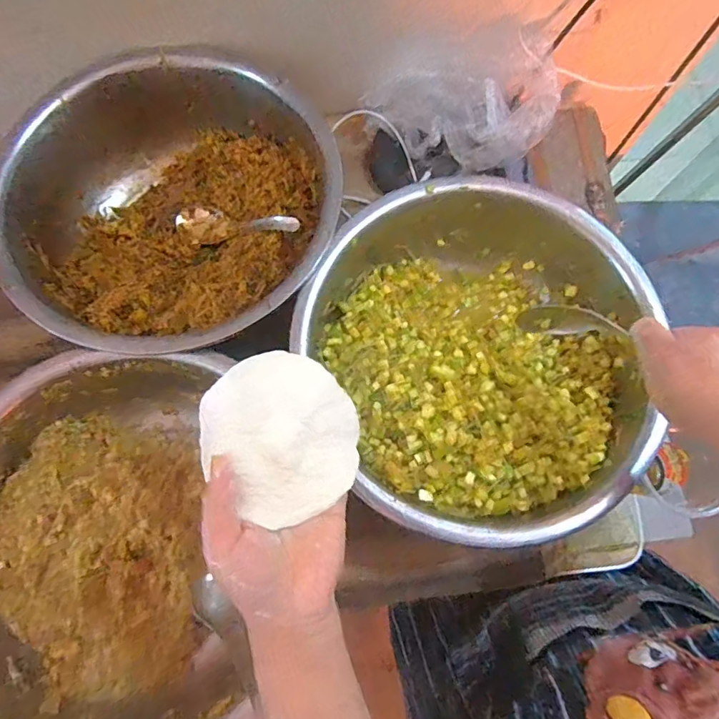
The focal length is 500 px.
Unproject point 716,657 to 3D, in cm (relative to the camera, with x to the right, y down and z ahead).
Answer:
(18.9, 15.8, 26.3)

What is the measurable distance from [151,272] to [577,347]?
1.567 feet

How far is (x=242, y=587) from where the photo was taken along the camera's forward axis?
0.289m

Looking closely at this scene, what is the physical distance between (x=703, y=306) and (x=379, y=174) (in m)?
0.570

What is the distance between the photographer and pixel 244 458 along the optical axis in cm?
30.6

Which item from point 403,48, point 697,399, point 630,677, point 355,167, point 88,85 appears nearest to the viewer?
point 630,677

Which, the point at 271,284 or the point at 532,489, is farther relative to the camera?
the point at 271,284

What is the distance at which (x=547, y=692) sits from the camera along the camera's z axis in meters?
0.288

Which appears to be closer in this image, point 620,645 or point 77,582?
point 620,645

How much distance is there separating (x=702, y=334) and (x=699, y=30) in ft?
1.821

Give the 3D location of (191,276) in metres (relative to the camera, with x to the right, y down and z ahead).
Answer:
(-0.191, -0.094, 0.565)

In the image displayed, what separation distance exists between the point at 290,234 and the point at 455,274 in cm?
19.5

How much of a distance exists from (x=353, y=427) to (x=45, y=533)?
1.050ft

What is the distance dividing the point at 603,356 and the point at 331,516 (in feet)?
1.141

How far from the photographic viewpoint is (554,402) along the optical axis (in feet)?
1.608

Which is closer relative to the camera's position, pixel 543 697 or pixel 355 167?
pixel 543 697

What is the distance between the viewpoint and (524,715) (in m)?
0.277

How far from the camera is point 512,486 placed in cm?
44.9

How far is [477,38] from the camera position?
56.4 centimetres

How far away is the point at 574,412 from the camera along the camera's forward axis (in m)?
0.487

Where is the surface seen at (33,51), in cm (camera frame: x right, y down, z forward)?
(-50.2, -47.5, 76.5)

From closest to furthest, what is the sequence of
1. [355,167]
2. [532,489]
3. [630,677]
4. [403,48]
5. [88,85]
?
[630,677] < [532,489] < [88,85] < [403,48] < [355,167]

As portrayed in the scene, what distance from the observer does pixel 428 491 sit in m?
0.440
